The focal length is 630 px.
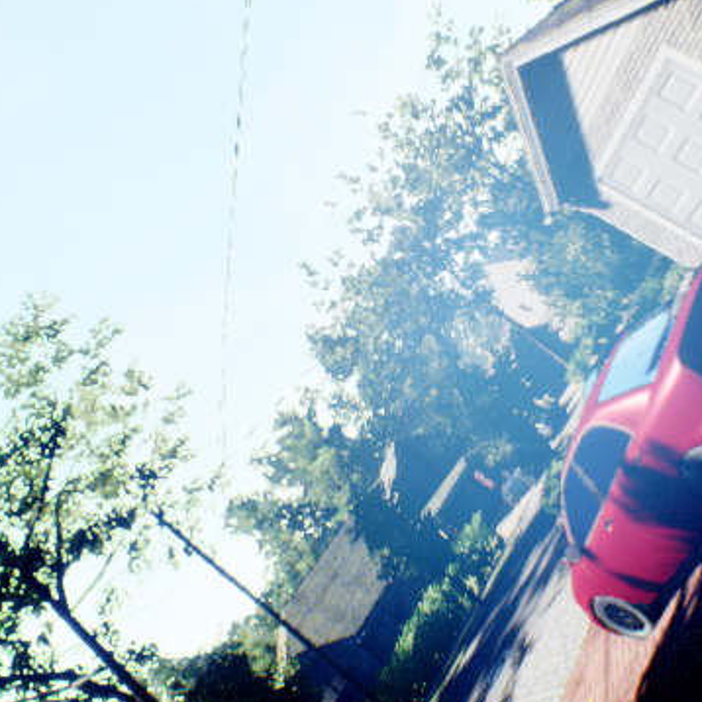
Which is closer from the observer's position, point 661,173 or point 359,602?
point 661,173

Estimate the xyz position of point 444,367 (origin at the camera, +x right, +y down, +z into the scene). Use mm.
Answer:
(2692, 379, 17657)

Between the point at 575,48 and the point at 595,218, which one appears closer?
the point at 575,48

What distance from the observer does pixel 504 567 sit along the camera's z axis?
25.4 m

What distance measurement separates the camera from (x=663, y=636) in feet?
21.6

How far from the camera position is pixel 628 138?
38.6 feet

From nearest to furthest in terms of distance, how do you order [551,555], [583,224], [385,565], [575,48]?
[575,48], [551,555], [583,224], [385,565]

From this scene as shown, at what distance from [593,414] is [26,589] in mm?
26739

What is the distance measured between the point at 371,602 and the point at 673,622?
107 ft

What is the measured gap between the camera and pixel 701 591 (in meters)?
5.84

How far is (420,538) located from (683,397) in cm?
2083

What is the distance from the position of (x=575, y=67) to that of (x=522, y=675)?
518 inches

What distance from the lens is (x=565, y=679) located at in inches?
477

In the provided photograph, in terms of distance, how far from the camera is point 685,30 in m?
9.66

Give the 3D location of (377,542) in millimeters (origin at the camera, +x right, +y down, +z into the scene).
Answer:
(1234, 7092, 25767)

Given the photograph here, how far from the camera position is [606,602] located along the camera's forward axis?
7.45m

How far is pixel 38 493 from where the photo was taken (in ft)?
90.5

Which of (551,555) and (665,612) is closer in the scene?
(665,612)

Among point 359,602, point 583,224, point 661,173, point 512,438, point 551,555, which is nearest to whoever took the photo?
point 661,173

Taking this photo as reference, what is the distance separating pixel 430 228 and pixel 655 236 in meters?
23.3

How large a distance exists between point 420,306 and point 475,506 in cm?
1309

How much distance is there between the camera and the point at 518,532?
2687 cm

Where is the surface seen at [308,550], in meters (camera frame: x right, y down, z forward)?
(-4.38, 23.37, 83.00)
